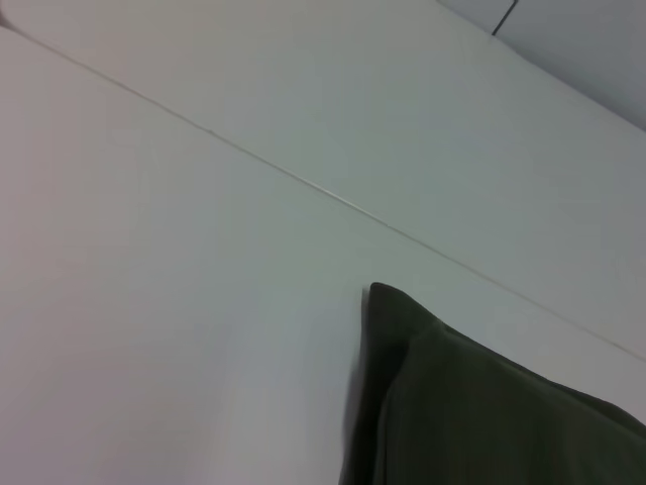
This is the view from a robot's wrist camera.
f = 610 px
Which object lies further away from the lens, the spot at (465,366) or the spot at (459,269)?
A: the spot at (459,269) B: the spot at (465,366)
A
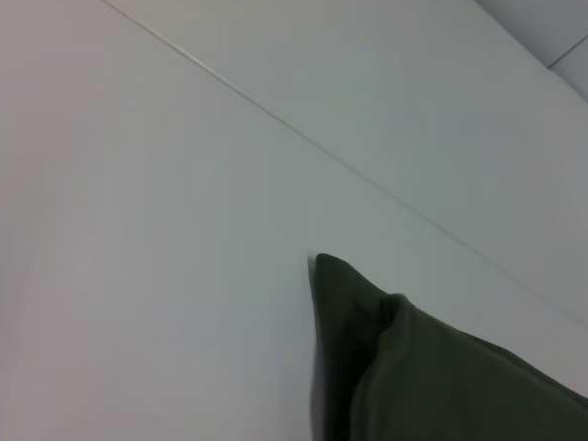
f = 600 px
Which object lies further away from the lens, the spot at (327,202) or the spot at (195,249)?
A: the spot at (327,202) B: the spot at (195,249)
A
